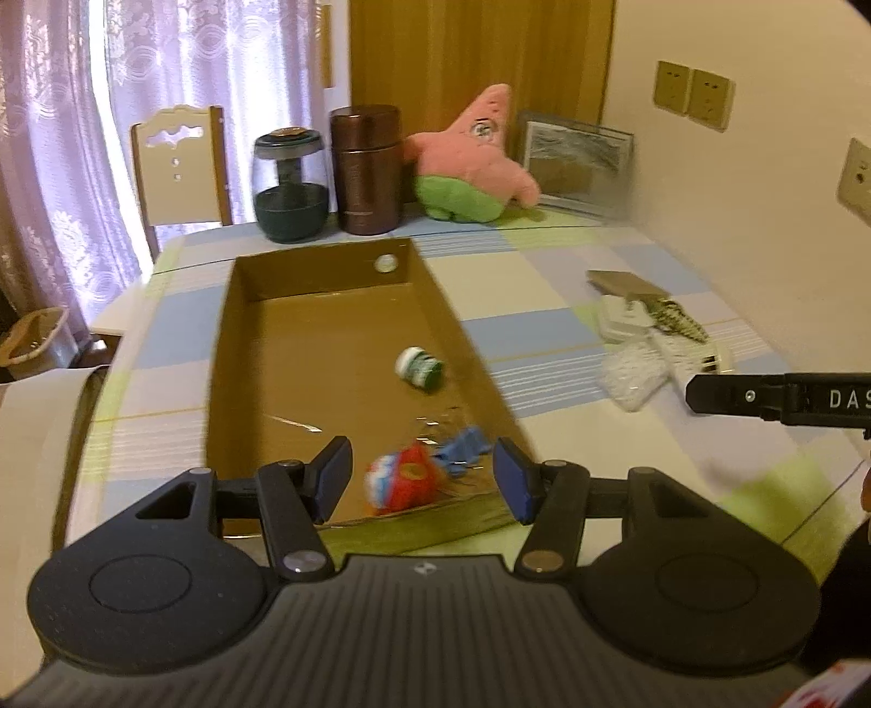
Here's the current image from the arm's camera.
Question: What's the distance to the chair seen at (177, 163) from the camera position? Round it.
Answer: 99 cm

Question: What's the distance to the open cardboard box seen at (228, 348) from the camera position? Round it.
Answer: 34 cm

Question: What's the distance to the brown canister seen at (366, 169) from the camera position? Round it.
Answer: 55 cm

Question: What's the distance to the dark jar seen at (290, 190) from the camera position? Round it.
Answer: 55 cm

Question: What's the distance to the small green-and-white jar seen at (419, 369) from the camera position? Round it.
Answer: 36 cm

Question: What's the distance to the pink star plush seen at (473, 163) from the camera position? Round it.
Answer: 56 cm

